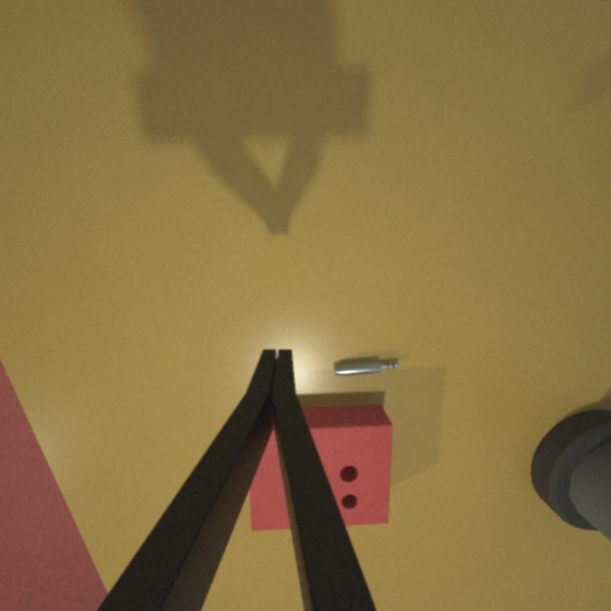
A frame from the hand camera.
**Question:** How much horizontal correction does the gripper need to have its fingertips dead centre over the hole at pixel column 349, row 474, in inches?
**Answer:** 4.4 in

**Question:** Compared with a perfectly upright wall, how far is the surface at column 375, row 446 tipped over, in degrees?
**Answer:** 90°

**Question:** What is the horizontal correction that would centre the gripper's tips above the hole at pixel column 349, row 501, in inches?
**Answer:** 5.2 in

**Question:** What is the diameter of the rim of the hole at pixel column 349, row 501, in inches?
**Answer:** 0.4 in

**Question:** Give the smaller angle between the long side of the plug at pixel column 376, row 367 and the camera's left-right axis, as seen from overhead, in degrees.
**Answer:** 4°

